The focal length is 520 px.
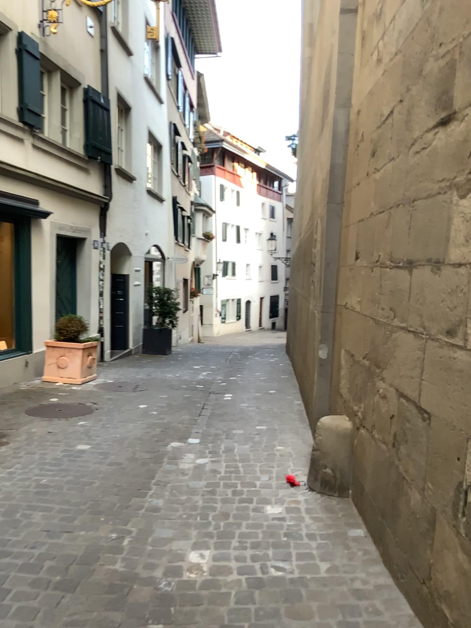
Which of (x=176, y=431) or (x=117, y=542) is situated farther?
(x=176, y=431)

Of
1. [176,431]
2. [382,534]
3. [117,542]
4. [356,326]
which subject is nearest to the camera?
[382,534]

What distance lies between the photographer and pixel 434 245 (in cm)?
208

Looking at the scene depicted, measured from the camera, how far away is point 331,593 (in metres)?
2.23

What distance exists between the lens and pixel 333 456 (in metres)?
3.39

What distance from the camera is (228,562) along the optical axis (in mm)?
2482

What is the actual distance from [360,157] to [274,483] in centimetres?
233

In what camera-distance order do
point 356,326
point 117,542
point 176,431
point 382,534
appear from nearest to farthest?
point 382,534 < point 117,542 < point 356,326 < point 176,431

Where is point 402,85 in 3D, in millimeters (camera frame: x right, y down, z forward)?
(859, -1132, 2660)

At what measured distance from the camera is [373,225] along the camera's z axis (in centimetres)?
312

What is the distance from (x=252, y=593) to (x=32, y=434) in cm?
277

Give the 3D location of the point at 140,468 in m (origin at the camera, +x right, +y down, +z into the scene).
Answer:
(-0.67, 1.15, 3.70)

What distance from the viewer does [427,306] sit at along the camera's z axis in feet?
7.02

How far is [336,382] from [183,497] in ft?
5.03

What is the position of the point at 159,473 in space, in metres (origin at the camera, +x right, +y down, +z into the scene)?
(-0.52, 1.16, 3.62)

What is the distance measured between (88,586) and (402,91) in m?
2.78

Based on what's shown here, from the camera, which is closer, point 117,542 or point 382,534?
point 382,534

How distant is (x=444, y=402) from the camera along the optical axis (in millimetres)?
1936

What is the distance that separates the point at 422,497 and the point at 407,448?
0.24 m

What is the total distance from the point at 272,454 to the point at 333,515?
3.71 feet

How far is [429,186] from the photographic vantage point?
2.19 meters

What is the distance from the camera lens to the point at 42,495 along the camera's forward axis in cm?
317

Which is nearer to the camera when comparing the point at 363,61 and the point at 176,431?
the point at 363,61
